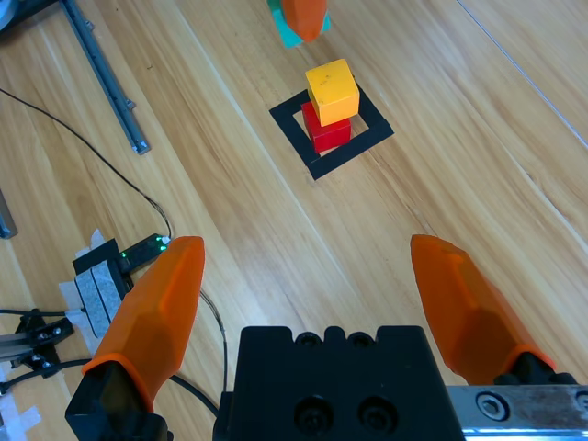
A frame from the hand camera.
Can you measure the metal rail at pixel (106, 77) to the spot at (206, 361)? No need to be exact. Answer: 36 cm
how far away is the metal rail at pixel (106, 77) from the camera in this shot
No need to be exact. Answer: 44 cm
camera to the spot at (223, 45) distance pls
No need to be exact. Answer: 44 cm
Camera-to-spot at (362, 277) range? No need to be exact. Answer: 37 cm
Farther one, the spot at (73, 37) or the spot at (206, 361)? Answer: the spot at (73, 37)
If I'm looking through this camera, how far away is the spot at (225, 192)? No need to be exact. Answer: 40 cm
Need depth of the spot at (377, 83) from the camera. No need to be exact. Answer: 41 cm
